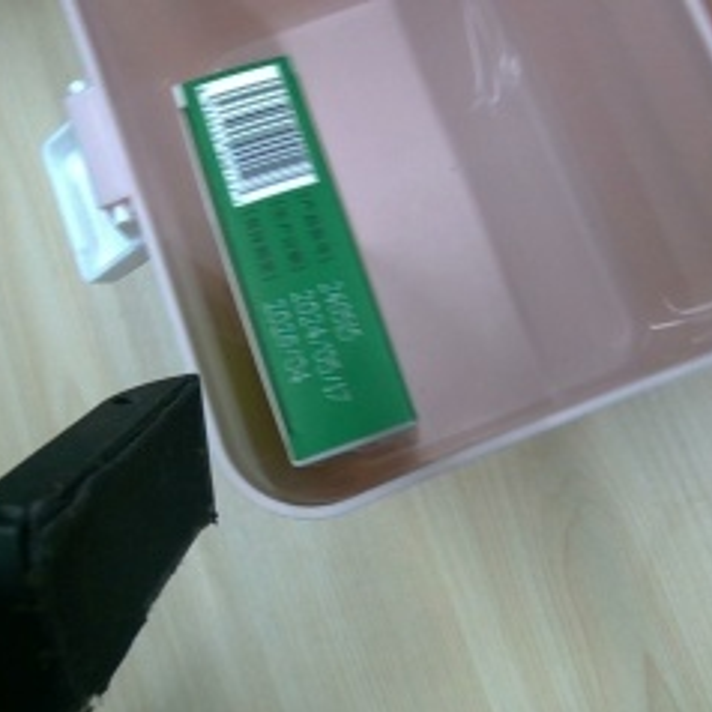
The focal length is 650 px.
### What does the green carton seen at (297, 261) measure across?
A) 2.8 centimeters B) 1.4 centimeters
A

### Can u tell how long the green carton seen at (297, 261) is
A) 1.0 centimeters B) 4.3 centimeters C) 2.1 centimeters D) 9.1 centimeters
D

